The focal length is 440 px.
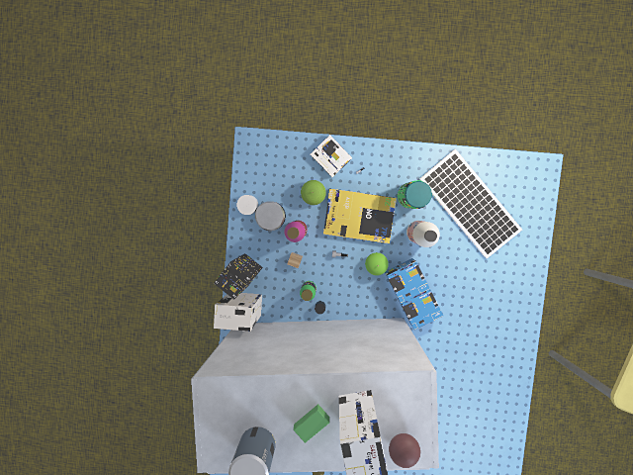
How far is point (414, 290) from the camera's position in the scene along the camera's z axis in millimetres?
1239

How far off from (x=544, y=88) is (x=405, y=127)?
0.59m

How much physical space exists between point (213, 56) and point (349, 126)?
64.9 cm

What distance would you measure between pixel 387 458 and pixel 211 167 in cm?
139.4

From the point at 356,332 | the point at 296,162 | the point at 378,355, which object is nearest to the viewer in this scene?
the point at 378,355

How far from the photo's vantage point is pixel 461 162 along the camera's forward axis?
49.32 inches

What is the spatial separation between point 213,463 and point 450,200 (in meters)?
0.90

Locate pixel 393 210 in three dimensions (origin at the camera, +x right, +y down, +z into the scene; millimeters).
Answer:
(218, -77, 1263)

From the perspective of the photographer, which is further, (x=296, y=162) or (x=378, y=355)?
(x=296, y=162)

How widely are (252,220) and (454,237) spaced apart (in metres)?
0.59

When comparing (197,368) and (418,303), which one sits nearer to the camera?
(418,303)

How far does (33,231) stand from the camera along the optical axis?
197.1 centimetres

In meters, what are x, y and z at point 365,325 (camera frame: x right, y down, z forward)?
(0.138, 0.247, 1.252)

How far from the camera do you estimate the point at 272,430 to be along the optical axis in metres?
0.92

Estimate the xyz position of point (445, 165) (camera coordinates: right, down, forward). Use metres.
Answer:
(0.365, -0.203, 1.255)

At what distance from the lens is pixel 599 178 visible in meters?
1.86

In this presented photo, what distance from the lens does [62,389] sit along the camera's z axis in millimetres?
2021

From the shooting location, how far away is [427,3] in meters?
1.83

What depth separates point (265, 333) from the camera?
1208 millimetres

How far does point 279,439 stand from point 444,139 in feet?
4.62

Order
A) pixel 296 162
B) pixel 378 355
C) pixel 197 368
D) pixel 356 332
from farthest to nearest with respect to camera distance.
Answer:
pixel 197 368 → pixel 296 162 → pixel 356 332 → pixel 378 355

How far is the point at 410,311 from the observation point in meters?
1.24

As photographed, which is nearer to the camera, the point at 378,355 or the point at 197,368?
the point at 378,355
